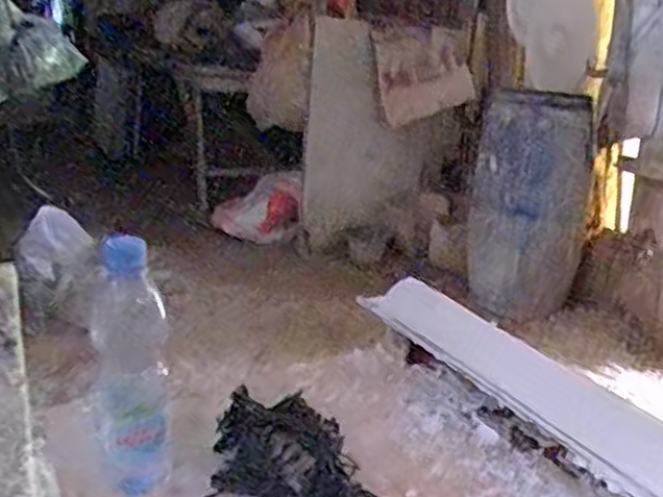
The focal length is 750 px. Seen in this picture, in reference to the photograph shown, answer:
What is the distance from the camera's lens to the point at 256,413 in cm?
74.5

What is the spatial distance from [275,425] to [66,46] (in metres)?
1.387

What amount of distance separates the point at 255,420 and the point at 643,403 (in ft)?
6.434

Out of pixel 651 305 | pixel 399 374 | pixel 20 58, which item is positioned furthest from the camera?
pixel 651 305

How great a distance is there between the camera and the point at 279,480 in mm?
688

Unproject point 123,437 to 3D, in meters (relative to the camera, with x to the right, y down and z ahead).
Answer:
(-0.180, 0.165, 0.666)

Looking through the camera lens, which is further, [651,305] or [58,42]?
[651,305]

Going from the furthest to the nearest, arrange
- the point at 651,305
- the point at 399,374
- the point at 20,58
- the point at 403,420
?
the point at 651,305, the point at 20,58, the point at 399,374, the point at 403,420

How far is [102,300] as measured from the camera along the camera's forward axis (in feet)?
2.151

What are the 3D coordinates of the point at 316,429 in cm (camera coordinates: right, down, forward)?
(-1.4, 17.7, 73.3)

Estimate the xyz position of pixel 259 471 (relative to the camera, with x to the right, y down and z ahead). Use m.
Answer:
(-0.067, 0.207, 0.700)

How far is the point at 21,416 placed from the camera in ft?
5.701

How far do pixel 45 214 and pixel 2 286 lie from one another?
44.79 inches

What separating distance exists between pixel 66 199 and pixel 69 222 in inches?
6.82

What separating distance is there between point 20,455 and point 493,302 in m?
1.807

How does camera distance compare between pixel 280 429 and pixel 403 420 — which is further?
pixel 403 420

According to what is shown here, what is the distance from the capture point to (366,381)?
910mm

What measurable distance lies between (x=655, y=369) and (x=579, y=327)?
334 mm

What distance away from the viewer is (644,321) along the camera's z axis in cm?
270.5

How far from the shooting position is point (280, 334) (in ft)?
7.775

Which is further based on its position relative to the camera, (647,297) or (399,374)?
(647,297)

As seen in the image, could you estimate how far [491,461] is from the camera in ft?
2.512

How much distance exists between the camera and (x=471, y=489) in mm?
723
